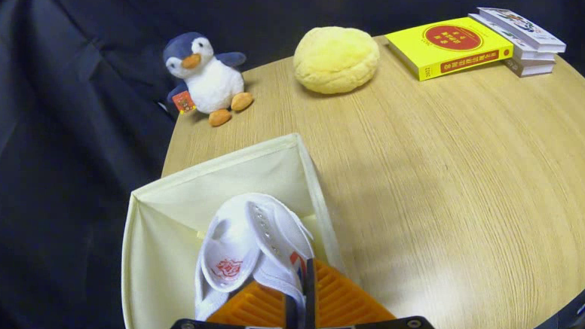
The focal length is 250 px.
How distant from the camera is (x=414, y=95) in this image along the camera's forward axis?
1.277ft

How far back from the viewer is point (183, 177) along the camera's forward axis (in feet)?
0.75

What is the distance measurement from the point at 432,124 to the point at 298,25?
0.46 metres

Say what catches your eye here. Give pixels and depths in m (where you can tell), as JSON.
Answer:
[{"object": "open box", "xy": [164, 235]}, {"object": "yellow book", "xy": [449, 47], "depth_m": 0.371}, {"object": "white shoe", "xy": [253, 251]}]

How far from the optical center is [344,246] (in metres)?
0.29

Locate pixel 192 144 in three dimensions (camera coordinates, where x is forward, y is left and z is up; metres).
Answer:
(0.498, 0.214, 0.049)

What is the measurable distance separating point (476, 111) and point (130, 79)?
93.3 cm

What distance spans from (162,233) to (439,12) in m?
0.85

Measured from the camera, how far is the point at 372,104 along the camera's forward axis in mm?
406

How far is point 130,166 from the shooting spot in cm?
73.8

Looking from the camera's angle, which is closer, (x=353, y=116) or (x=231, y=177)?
(x=231, y=177)

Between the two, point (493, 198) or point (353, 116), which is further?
point (353, 116)

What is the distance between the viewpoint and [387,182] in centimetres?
32.0

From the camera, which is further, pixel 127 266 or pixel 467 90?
pixel 467 90

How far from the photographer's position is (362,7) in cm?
50.3

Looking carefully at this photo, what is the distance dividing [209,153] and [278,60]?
338 millimetres

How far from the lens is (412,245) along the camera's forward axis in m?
0.26

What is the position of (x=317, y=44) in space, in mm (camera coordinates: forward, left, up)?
(376, -42, 235)
